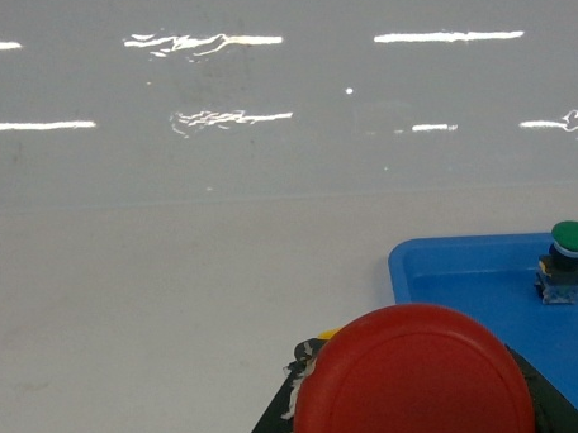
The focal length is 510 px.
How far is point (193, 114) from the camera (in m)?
0.595
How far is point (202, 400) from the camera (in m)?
0.410
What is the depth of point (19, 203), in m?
0.605
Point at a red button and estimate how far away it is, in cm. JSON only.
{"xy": [415, 414], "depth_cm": 7.3}
